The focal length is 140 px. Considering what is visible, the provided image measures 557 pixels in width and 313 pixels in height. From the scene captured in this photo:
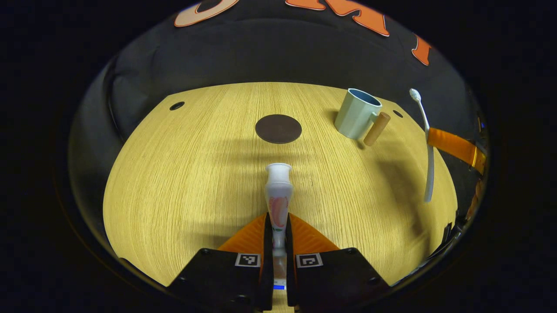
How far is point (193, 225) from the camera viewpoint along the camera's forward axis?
0.139 meters

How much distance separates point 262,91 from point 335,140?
26.6cm

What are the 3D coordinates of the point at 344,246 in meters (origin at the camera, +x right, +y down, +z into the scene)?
(0.085, 0.127, 0.134)

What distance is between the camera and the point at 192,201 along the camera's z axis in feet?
0.525

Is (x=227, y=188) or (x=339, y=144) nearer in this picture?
(x=227, y=188)

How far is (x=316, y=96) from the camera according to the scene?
1.175ft

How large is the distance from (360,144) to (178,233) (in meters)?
0.358

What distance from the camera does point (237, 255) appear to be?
0.203ft

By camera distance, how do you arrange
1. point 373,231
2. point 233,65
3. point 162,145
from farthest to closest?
point 233,65 > point 162,145 > point 373,231

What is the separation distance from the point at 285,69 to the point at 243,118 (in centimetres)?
28.0

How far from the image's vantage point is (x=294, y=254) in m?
0.070

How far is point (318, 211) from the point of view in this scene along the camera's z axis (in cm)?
16.5

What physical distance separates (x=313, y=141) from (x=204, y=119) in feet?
0.784

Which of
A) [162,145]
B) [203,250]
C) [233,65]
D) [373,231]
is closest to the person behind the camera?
[203,250]

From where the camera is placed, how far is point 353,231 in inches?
5.70

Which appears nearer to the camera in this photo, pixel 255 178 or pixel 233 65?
pixel 255 178

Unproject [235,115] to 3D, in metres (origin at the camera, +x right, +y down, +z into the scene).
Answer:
(-0.094, -0.109, 0.274)

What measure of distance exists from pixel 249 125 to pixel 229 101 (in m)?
0.138

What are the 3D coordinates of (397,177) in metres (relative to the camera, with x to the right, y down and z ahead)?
(0.234, 0.037, 0.200)

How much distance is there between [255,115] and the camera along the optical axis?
278 mm

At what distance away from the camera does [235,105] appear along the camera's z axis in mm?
300

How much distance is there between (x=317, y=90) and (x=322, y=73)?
0.303ft
